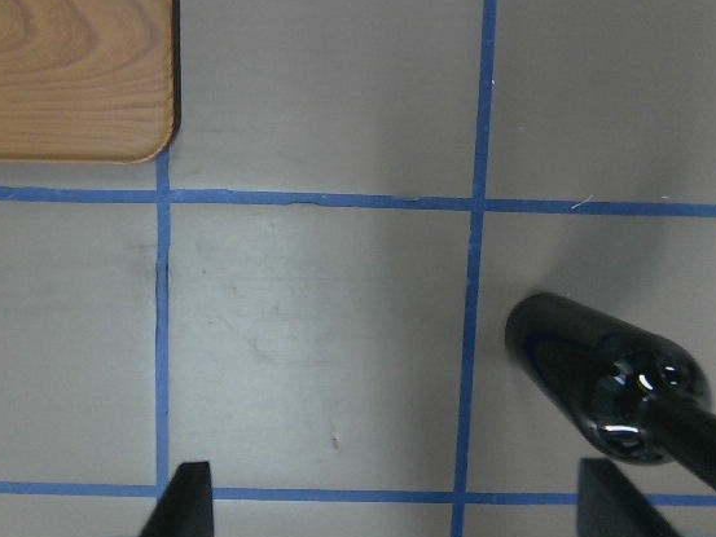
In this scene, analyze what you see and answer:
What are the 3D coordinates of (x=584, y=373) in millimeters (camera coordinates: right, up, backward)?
(127, -59, -340)

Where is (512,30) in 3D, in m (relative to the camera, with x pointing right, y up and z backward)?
(0.115, 0.179, -0.447)

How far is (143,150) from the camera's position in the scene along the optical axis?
44.6 cm

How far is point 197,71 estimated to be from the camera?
44.3 cm

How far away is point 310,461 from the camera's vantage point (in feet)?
1.601

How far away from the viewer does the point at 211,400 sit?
18.83 inches

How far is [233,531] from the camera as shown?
0.494 metres

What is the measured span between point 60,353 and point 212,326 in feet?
0.402

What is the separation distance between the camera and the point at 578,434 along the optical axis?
19.44 inches

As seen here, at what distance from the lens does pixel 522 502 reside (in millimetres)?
500

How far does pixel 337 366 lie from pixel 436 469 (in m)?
0.118

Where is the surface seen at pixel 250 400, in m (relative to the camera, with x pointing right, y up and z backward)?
(-0.086, -0.105, -0.479)

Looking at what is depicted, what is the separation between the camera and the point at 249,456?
486mm

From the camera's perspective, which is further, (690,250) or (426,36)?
(690,250)

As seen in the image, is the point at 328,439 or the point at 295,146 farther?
the point at 328,439

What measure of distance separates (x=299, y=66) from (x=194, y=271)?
176 mm

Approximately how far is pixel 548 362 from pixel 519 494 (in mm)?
166

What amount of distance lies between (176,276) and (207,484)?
34.2 centimetres

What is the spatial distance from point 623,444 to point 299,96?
31.6cm

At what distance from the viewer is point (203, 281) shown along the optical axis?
1.526ft
